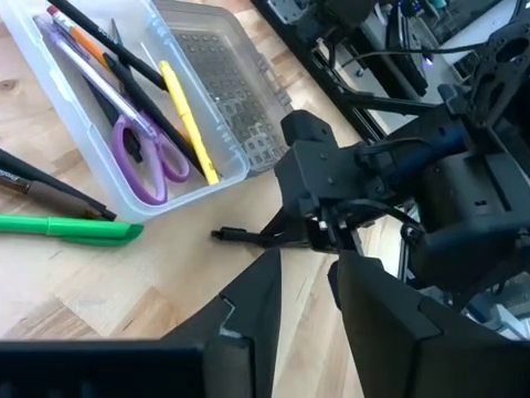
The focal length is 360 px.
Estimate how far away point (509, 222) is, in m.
0.193
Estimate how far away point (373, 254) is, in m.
0.538
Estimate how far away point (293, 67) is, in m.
0.626
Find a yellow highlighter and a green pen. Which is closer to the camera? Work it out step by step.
Yellow highlighter: pixel (178, 95), depth ≈ 34.0 cm
Green pen: pixel (80, 231), depth ≈ 23.8 cm
Depths: 23.8 < 34.0
Closer: green pen
